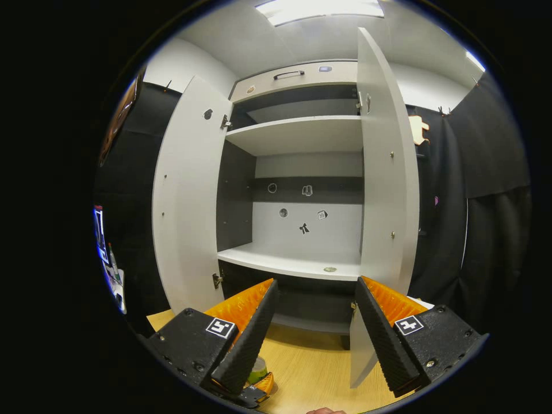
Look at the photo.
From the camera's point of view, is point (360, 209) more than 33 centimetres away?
Yes
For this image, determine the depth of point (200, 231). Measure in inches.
19.5 inches
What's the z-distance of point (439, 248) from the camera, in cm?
59.0 centimetres
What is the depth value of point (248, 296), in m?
0.118 metres
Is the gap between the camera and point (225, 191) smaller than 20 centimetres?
No
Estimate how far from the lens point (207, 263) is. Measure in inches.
20.1 inches
